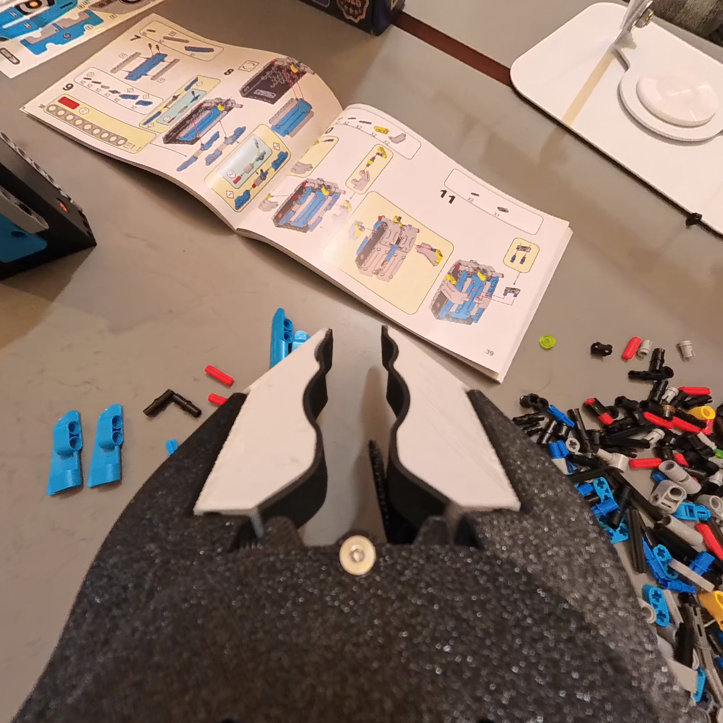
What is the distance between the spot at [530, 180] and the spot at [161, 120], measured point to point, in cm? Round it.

approx. 26 cm

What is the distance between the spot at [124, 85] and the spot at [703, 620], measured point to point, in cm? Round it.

approx. 46 cm

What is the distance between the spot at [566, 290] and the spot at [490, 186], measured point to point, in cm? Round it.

approx. 9 cm

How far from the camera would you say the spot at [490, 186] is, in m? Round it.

approx. 0.21 m

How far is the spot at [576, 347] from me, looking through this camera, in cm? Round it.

approx. 18 cm

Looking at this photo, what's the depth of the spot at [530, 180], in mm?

approx. 220 mm

